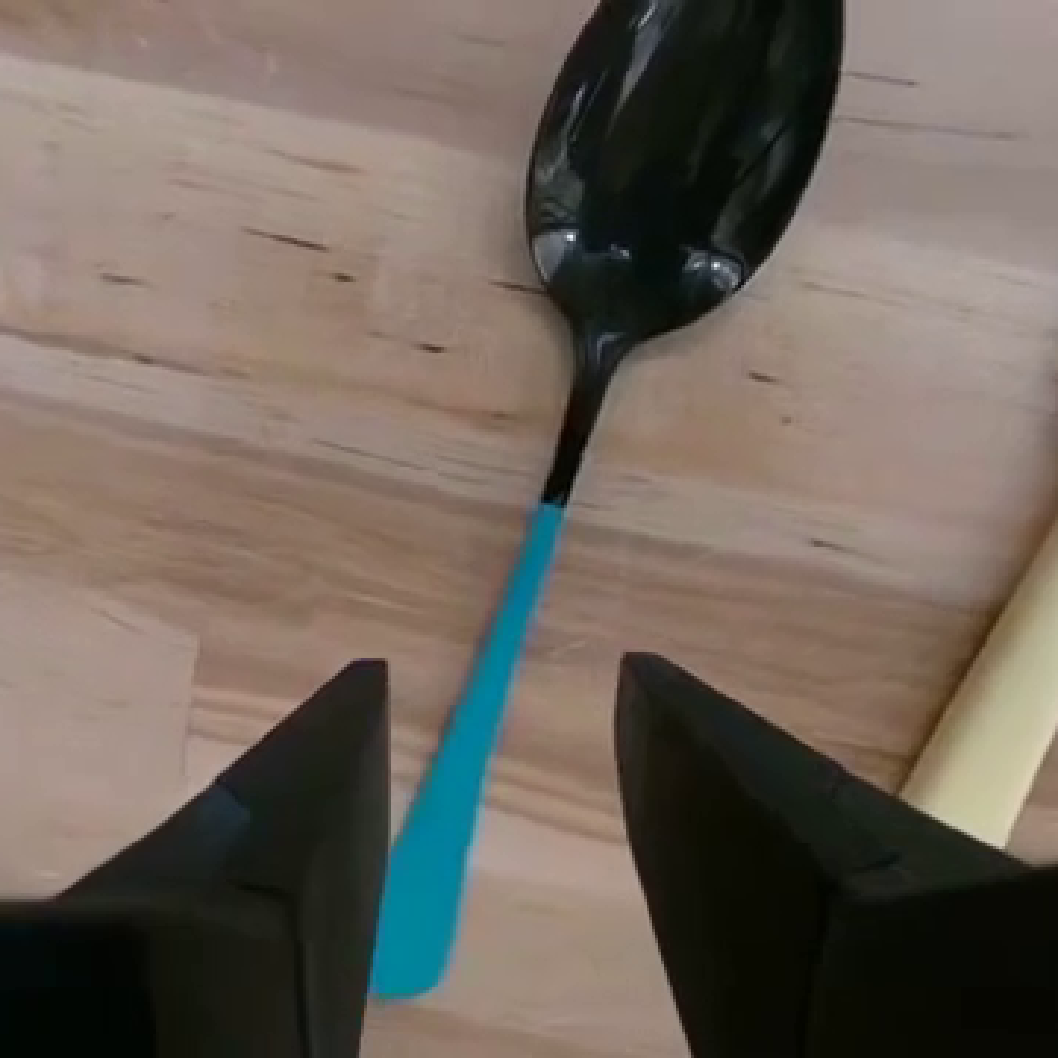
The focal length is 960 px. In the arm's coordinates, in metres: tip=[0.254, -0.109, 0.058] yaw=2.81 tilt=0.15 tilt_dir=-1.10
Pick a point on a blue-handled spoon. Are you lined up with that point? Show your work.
Blue-handled spoon: at (583, 412)
Where the gripper would land: (504, 538)
Gap right in the picture ≈ 0.013 m
Gap up in the picture ≈ 0.024 m
Picture right, in the arm's axes = (cos(yaw), sin(yaw)) = (cos(2.81), sin(2.81)) = (-0.946, 0.326)
Picture up, in the arm's axes = (-sin(yaw), cos(yaw)) = (-0.326, -0.946)
Move = gap right × picture right + gap up × picture up = 0.013 × (-0.946, 0.326) + 0.024 × (-0.326, -0.946) = (-0.020, -0.018) m
New position = tip + move = (0.254, -0.109) + (-0.020, -0.018) = (0.234, -0.127) m
Length of the move = √((-0.020)² + (-0.018)²) = 0.027 m
Lined up (within 0.02 m)? 0.027 ≥ 0.02, so no
